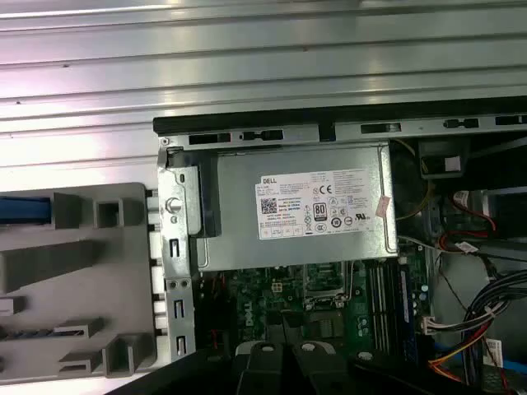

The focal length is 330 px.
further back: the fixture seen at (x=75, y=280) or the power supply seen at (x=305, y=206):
fixture
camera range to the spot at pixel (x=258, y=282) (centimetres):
36
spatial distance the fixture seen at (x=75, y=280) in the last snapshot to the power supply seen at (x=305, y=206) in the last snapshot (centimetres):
29
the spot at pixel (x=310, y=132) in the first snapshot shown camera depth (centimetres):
21
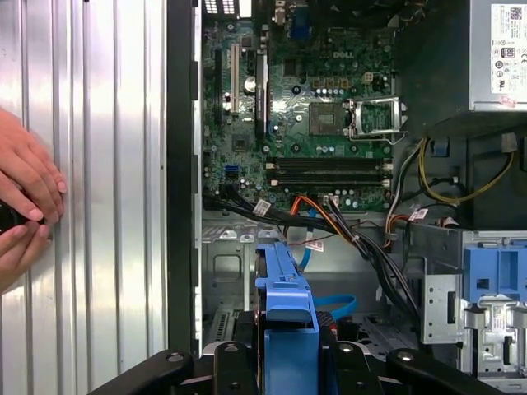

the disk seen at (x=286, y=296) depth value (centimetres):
13
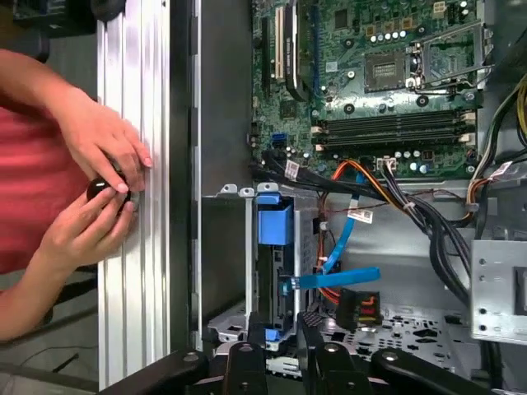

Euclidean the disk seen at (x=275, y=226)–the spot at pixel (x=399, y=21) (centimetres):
27
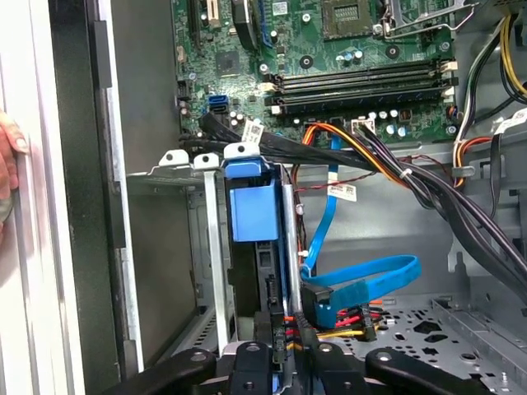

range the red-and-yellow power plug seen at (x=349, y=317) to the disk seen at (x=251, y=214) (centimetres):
8
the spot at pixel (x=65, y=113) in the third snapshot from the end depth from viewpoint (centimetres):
43
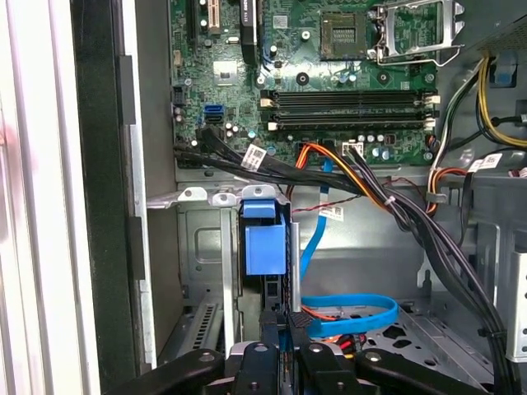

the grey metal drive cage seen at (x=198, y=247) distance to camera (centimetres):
33
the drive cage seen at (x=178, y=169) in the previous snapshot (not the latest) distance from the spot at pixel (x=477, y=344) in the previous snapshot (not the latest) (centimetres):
22
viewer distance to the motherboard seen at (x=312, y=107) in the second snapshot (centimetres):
42
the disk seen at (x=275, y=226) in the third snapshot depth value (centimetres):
25
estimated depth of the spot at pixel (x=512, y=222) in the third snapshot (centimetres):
23
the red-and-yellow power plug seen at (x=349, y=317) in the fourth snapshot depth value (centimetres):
17
